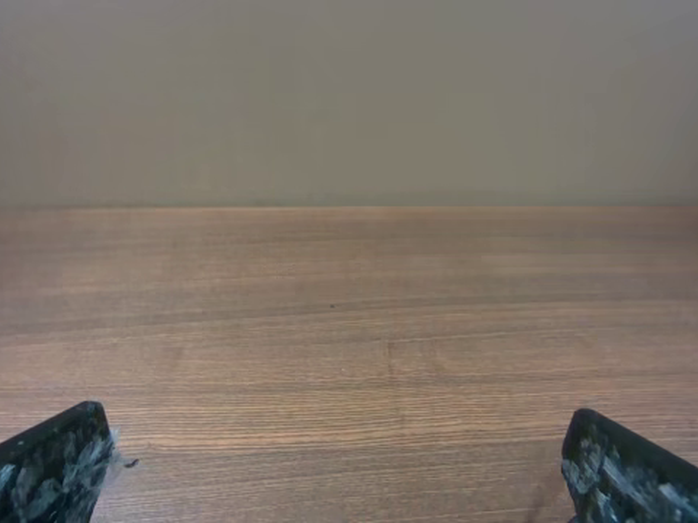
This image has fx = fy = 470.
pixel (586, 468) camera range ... 8.8 cm
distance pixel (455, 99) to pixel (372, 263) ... 24.9 cm
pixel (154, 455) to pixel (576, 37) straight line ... 62.0 cm
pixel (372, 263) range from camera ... 49.7 cm
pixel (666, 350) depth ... 39.1 cm
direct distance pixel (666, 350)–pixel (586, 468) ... 37.6 cm
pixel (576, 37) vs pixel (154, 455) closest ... Pixel (154, 455)
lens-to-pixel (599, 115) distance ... 61.9 cm
